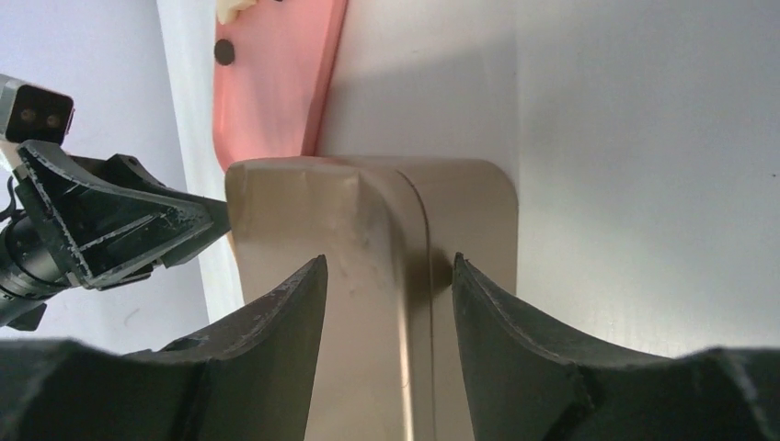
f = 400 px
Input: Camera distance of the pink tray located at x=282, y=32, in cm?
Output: It's 32.0 centimetres away.
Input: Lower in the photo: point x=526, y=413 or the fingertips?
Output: In the photo, point x=526, y=413 appears lower than the fingertips.
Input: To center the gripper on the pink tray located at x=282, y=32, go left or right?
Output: Left, as far as I can tell.
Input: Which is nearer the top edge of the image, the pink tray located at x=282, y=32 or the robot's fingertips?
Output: The pink tray located at x=282, y=32 is nearer the top of the image than the robot's fingertips.
